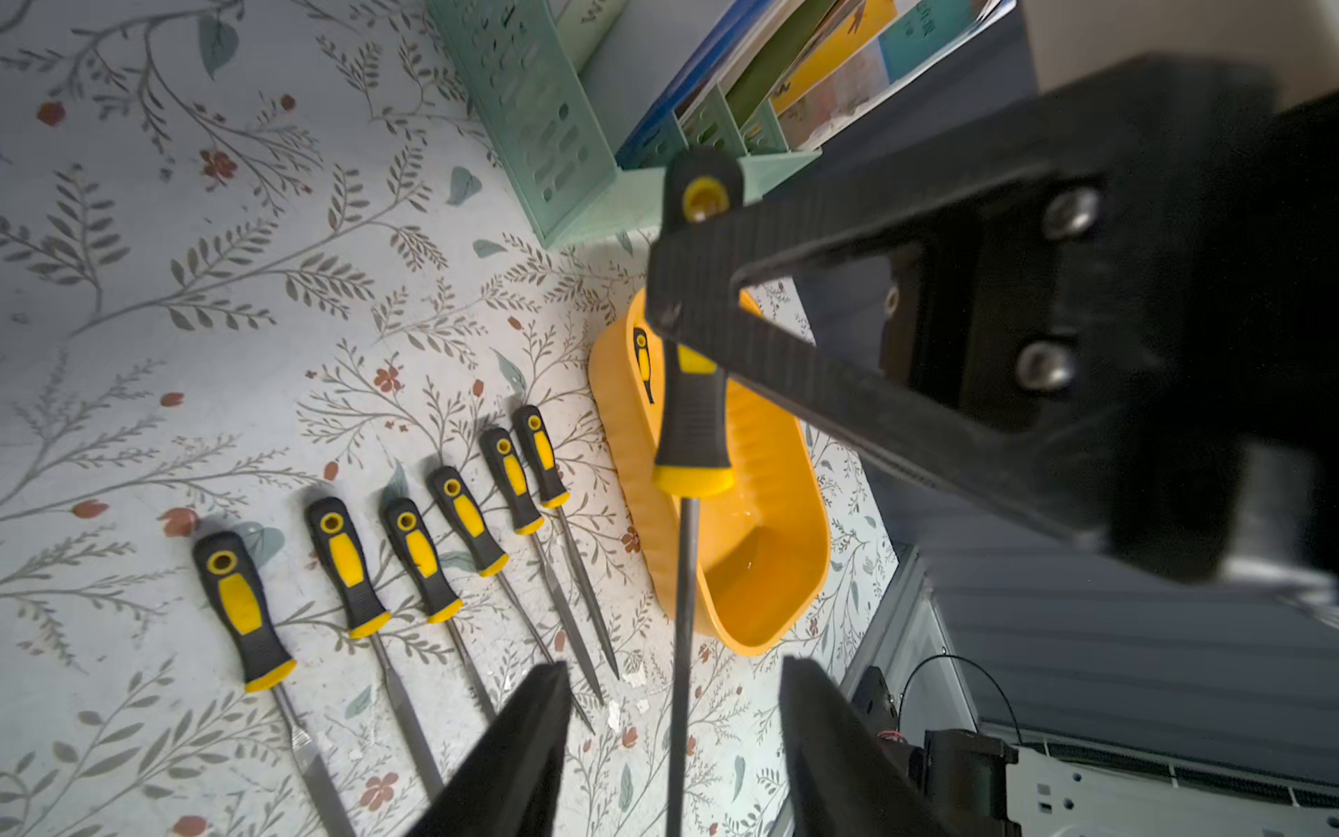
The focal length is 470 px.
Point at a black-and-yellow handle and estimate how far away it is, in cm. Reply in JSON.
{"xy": [230, 579], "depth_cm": 18.3}
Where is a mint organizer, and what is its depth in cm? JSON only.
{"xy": [583, 199], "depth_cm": 29.2}
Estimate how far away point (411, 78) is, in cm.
28.8
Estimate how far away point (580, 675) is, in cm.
28.7
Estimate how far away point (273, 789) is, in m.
0.188
